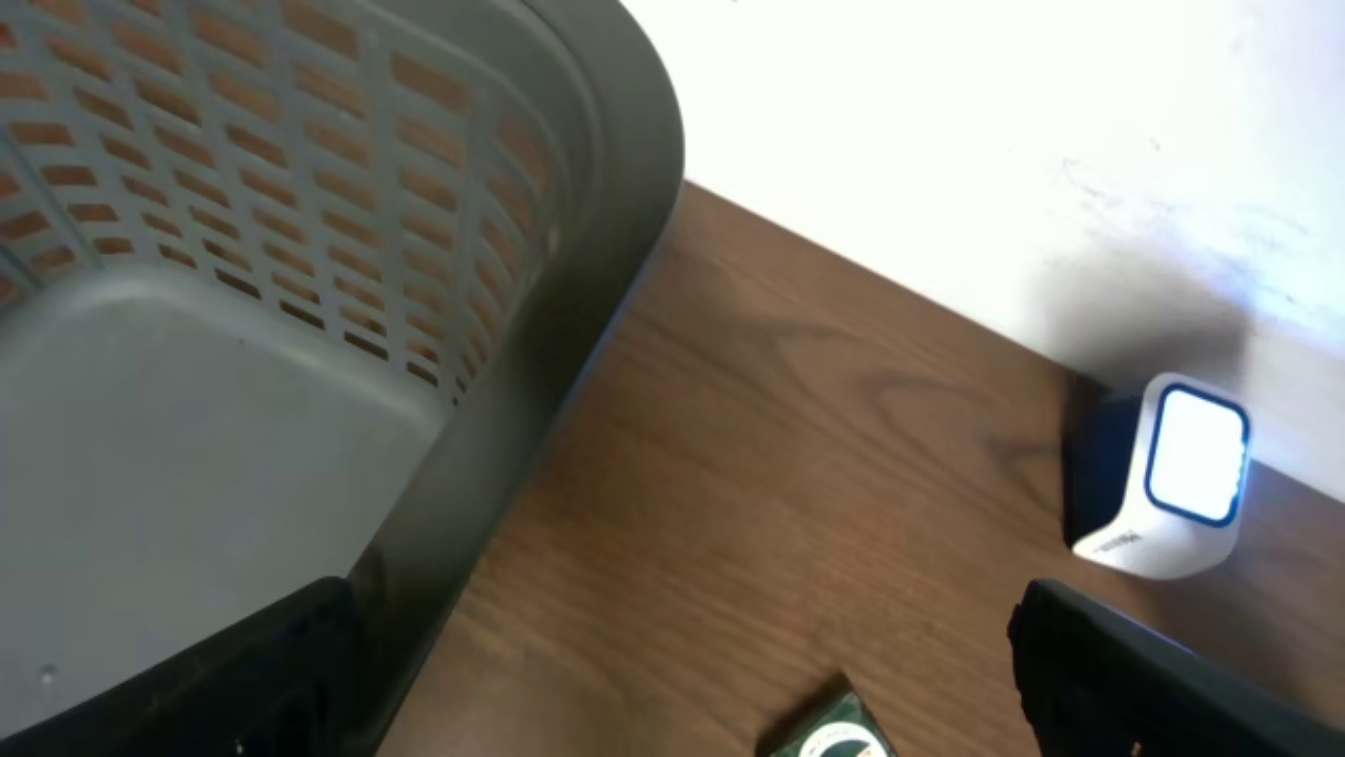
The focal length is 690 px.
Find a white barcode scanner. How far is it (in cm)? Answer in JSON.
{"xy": [1161, 448], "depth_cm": 43.9}
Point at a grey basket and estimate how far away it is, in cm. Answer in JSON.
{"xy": [347, 181], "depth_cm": 24.4}
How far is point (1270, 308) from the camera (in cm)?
44.4
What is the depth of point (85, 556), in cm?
32.1
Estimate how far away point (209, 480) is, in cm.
34.7
